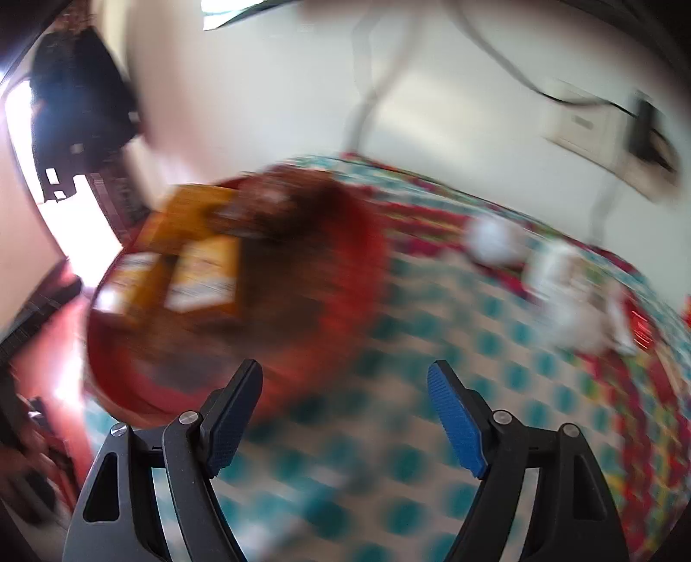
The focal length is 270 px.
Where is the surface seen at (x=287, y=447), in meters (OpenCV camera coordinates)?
(-0.035, 0.094, 0.141)

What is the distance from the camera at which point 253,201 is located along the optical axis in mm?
224

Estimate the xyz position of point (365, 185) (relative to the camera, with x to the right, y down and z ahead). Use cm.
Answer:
(2.8, -14.9, 34.5)

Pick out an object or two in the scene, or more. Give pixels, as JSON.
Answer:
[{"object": "tray", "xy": [367, 276]}]

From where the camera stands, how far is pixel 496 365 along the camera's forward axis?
0.168m

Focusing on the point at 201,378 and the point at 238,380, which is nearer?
the point at 238,380

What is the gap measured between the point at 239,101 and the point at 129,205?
1876 millimetres

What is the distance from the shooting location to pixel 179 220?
240mm

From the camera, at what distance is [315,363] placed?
0.458ft

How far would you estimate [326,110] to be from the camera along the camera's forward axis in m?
0.380

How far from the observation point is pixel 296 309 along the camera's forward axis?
0.212 meters

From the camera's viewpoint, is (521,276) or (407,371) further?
(521,276)

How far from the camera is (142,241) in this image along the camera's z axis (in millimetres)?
263

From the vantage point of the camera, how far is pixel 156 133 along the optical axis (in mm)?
787

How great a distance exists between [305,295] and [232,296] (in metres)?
0.061

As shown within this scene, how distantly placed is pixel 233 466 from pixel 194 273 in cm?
15.8

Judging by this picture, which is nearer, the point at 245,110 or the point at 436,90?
the point at 436,90

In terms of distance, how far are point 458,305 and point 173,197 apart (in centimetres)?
31.4
